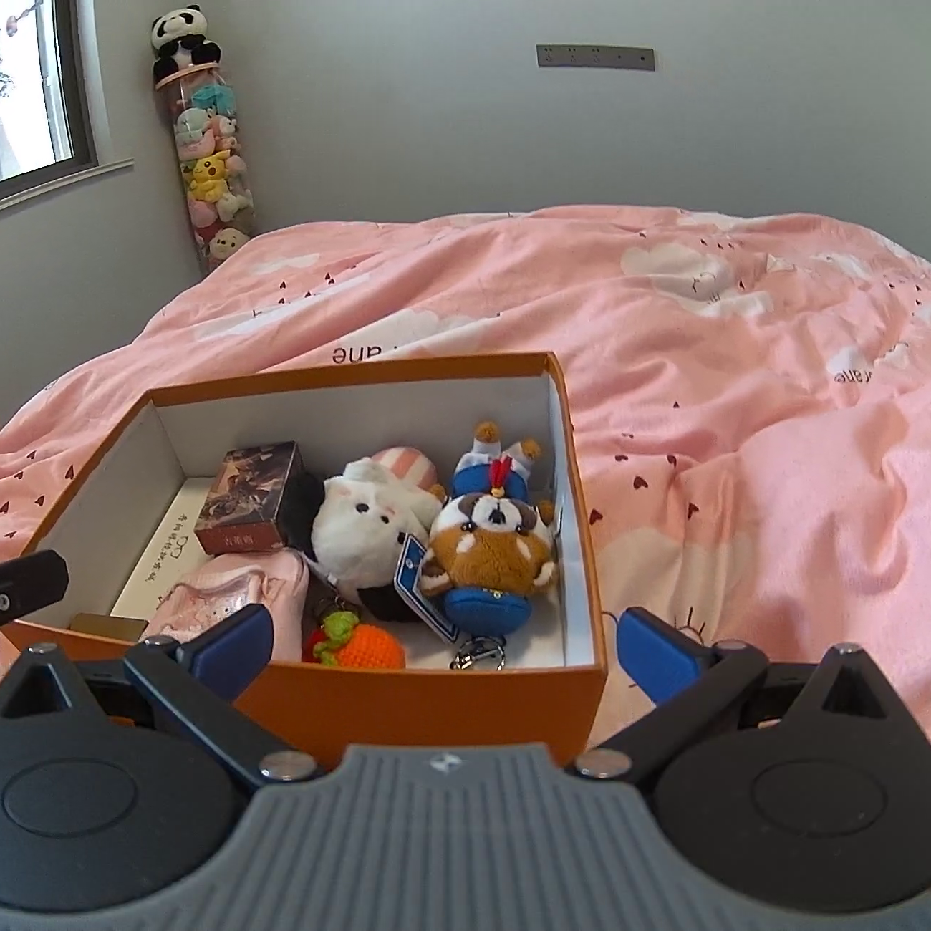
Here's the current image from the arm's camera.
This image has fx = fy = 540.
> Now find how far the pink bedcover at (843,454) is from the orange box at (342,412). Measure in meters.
0.320 m
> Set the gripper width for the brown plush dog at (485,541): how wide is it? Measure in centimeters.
6.9 cm
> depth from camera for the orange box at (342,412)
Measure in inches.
14.1 in
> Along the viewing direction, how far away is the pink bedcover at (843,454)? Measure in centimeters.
24.6 cm
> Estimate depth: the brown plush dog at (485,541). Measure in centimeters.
28.1 cm
